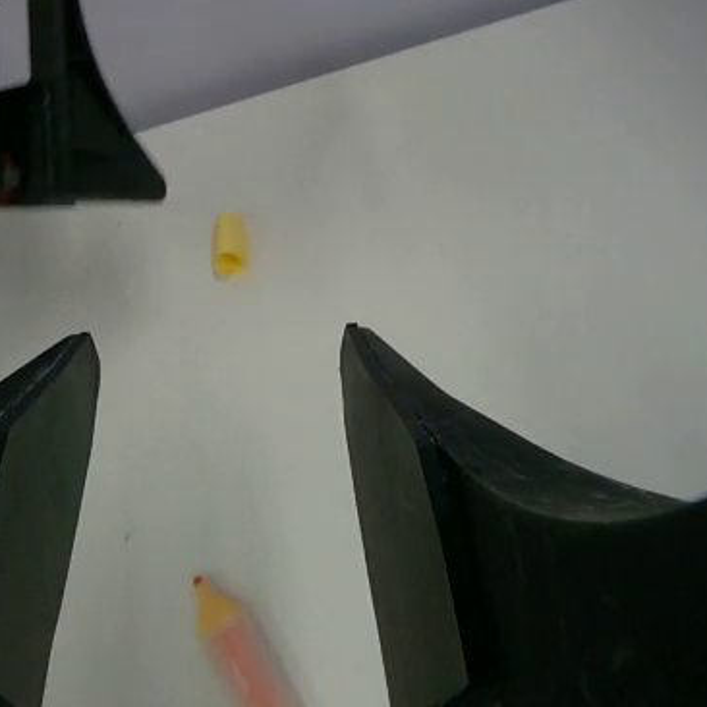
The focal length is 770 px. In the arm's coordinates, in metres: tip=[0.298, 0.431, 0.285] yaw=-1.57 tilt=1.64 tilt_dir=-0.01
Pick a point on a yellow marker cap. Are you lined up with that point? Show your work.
Yellow marker cap: pixel (230, 238)
Going straight down, the gripper lands at: (371, 692)
Gap right in the picture ≈ -0.060 m
Gap up in the picture ≈ 0.265 m
Picture right, in the arm's axes = (cos(yaw), sin(yaw)) = (cos(-1.57), sin(-1.57)) = (0.001, -1.000)
Picture up, in the arm's axes = (-sin(yaw), cos(yaw)) = (1.000, 0.001)
Move = gap right × picture right + gap up × picture up = -0.060 × (0.001, -1.000) + 0.265 × (1.000, 0.001) = (0.265, 0.060) m
Goal = tip + move = (0.298, 0.431) + (0.265, 0.060) = (0.563, 0.491) m
Distance to move = √(0.265² + 0.060²) = 0.272 m
Lined up (within 0.02 m)? 0.272 ≥ 0.02, so no
